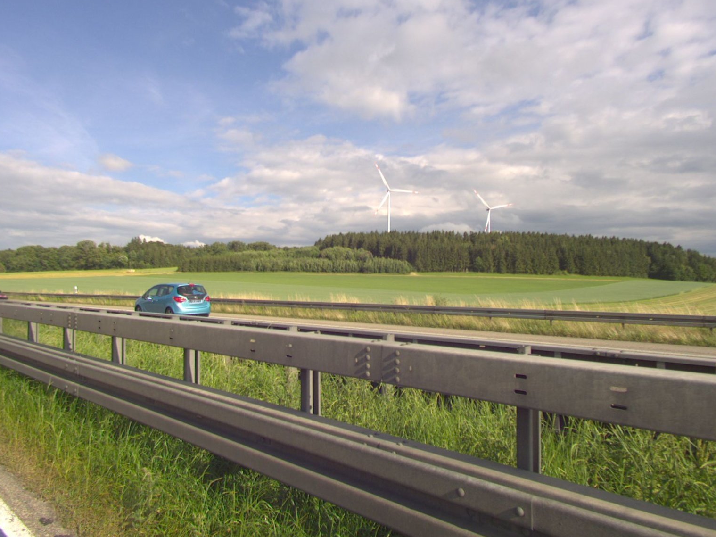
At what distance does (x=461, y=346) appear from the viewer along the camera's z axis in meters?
11.8

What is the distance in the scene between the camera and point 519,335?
1477cm

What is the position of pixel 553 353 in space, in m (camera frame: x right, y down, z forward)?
(4.30, 1.83, 10.60)

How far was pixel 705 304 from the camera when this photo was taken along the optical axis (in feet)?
43.4

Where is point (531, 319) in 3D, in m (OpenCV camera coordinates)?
(5.58, 1.61, 15.49)

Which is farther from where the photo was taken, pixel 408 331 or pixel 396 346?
pixel 408 331

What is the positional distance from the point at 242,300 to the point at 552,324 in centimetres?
1057

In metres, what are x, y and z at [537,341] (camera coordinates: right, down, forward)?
(4.70, 1.87, 12.61)

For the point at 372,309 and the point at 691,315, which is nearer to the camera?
the point at 691,315

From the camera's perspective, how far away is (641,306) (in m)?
14.9

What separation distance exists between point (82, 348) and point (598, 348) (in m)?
10.9

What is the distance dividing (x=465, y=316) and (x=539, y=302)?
245 cm

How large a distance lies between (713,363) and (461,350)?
476 centimetres

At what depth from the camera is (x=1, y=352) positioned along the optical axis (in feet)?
18.9

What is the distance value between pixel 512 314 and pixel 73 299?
37941mm

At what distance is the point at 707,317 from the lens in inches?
500

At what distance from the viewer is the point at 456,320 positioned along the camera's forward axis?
55.5 feet

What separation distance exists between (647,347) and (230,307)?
12.6 meters

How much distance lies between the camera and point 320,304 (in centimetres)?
2131

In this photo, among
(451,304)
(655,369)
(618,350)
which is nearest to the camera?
(655,369)

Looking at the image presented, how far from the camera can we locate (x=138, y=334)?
15255 mm

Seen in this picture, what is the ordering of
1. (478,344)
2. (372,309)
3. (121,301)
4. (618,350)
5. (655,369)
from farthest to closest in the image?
(121,301) > (372,309) > (478,344) > (618,350) > (655,369)

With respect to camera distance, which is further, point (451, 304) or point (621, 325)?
point (451, 304)
